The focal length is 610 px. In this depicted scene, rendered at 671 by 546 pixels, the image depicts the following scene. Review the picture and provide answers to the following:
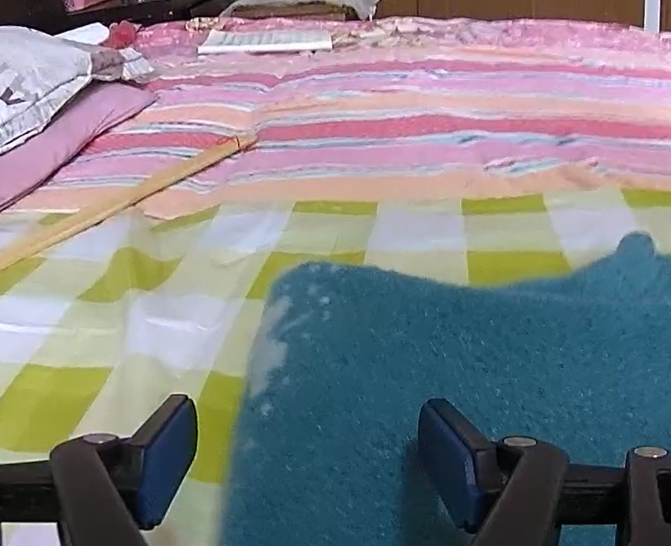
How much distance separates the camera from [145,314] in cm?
28.9

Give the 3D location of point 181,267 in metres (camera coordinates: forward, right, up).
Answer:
(0.337, -0.087, 0.003)

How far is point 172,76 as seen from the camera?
0.77 meters

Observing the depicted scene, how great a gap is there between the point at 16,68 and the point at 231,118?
0.23m

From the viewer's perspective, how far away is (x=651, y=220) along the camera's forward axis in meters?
0.34

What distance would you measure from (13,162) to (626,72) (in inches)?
26.79

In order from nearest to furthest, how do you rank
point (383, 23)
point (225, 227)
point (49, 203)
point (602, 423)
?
point (602, 423), point (225, 227), point (49, 203), point (383, 23)

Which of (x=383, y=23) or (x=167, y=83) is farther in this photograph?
(x=383, y=23)

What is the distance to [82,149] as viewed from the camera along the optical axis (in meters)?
0.58

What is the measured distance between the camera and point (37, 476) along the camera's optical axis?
0.293 feet

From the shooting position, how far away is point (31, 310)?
0.31 m

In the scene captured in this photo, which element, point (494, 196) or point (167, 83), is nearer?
point (494, 196)

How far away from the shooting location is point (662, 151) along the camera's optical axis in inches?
17.27

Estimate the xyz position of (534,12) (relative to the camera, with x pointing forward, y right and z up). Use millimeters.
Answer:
(1837, 683, 876)

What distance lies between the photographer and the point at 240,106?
0.64 metres

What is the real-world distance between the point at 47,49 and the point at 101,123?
4.43 inches

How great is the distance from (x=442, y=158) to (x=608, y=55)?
42.2 cm

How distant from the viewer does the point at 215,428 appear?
221mm

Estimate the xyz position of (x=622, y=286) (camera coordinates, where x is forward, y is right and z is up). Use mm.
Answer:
(251, 130, -6)

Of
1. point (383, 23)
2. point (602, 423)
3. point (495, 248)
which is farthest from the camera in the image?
point (383, 23)

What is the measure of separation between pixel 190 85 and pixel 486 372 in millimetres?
624

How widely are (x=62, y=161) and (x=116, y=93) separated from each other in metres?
0.14

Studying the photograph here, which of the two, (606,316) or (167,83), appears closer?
(606,316)
